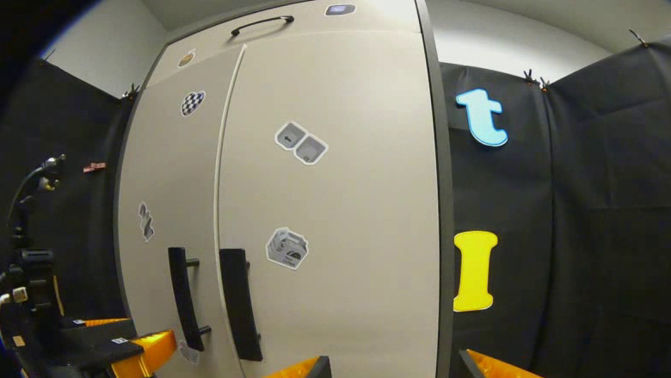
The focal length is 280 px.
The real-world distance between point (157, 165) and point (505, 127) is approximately 1.108 meters.
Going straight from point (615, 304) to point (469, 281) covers 0.544 meters.
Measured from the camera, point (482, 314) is 0.793 meters away.
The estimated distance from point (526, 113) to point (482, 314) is 0.959 meters.
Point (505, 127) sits 0.922 meters from the camera.
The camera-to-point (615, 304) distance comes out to 0.437 meters.
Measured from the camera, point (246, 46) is 0.393 meters away.
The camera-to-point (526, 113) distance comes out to 0.934 meters.
